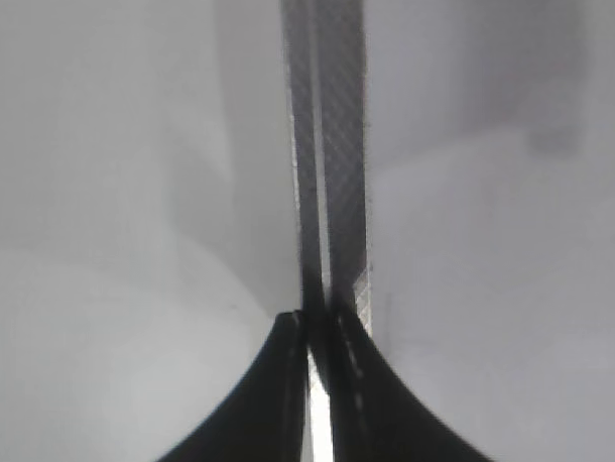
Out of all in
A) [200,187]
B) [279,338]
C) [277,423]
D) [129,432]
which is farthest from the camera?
[129,432]

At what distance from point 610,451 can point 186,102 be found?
0.503ft

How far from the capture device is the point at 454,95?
114mm

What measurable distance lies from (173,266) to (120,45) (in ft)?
0.179

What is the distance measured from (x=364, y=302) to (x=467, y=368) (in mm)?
43

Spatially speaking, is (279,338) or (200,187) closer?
(279,338)

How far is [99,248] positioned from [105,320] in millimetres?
20

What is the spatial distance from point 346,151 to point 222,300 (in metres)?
0.053

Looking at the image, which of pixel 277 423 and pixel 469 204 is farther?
pixel 469 204

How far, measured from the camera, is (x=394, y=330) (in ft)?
0.437

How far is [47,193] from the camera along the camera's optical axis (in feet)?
0.403

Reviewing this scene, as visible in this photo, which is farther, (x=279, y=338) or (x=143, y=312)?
(x=143, y=312)

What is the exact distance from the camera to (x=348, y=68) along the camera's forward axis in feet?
0.337

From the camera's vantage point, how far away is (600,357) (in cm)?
13.7

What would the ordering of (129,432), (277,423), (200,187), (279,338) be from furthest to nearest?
1. (129,432)
2. (200,187)
3. (279,338)
4. (277,423)

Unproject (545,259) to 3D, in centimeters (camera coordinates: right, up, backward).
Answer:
(6.1, -0.7, -12.8)

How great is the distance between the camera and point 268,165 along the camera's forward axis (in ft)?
0.388

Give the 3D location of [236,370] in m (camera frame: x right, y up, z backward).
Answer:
(-0.020, -0.039, -0.139)

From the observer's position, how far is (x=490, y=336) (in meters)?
0.135

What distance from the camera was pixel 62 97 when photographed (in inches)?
4.56

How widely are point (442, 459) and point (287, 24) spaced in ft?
0.288

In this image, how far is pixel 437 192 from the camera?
0.399ft

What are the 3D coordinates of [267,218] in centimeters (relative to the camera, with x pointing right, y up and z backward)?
(-1.0, 0.3, -12.4)
